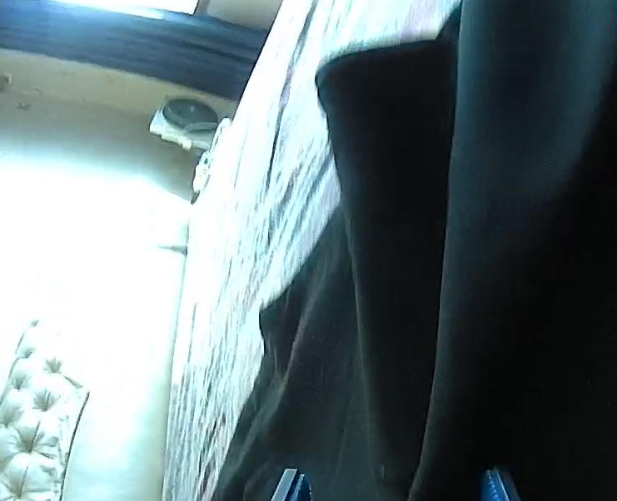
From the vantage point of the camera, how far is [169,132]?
3042 mm

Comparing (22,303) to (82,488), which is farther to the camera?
(22,303)

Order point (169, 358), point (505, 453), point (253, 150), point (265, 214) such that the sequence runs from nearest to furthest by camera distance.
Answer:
point (505, 453), point (265, 214), point (253, 150), point (169, 358)

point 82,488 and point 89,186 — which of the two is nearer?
point 82,488

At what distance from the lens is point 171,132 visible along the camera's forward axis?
3.040 metres

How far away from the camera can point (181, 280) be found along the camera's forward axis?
1836 millimetres

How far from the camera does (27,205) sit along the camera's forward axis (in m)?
2.418

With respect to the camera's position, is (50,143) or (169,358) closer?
(169,358)

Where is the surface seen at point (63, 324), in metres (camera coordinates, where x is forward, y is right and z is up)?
(1.685, -0.889, -0.224)

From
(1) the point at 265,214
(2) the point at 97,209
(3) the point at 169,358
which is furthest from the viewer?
(2) the point at 97,209

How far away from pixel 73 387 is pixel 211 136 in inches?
76.30

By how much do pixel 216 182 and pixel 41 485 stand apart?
1072mm

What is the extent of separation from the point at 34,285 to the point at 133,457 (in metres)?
0.976

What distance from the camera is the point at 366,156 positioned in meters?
0.209

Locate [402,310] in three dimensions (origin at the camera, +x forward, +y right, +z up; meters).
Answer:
(0.189, 0.035, -0.022)

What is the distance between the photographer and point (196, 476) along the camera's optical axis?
0.753m

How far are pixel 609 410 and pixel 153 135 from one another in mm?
3400

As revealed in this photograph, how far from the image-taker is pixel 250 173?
0.906 meters

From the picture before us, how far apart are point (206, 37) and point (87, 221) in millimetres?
1657

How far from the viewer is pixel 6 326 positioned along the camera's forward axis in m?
1.785

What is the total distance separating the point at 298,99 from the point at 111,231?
163.1cm

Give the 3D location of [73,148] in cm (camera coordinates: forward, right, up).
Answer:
(293.1, -147.1, 68.4)

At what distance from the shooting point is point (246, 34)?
3.239 m
